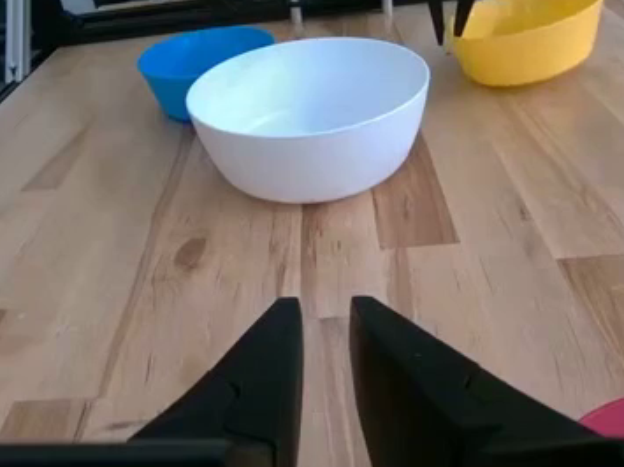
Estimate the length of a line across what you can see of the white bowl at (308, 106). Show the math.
True size ≈ 13.0 cm
Edge pixels: (197, 129), (422, 112)
Size in the image = √((422 − 197)² + (129 − 112)²) = 226 px
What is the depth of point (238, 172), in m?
0.34
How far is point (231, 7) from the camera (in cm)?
71.4
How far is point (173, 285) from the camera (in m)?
0.32
